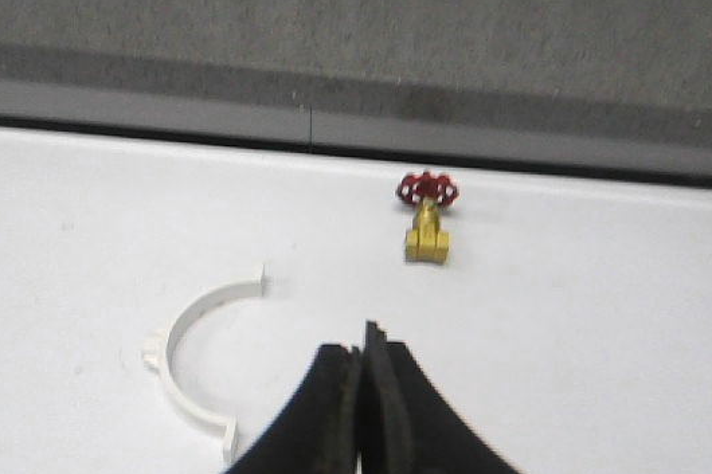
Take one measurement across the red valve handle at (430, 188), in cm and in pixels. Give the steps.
Actual size ~ 5.0 cm
Edge pixels: (398, 187), (457, 189)
Apparent size = sqrt((457 - 398)**2 + (189 - 187)**2) = 59 px
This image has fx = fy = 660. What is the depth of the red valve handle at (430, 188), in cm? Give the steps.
Distance from the camera = focal length * actual size / apparent size = 660 * 5.0 / 59 = 55.9 cm
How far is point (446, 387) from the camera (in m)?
0.46
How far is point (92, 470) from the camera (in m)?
0.41
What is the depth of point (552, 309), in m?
0.51
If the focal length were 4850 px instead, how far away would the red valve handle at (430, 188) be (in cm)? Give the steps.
Distance from the camera = focal length * actual size / apparent size = 4850 * 5.0 / 59 = 411.0 cm
